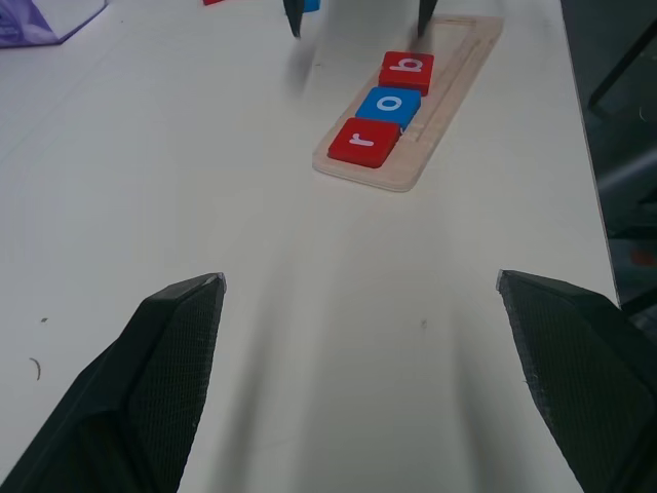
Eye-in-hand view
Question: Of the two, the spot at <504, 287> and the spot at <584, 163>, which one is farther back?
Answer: spot at <584, 163>

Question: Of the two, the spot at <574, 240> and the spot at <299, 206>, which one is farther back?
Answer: spot at <299, 206>

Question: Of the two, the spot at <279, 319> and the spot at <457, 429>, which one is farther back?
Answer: spot at <279, 319>

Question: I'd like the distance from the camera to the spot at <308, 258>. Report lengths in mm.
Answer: 180

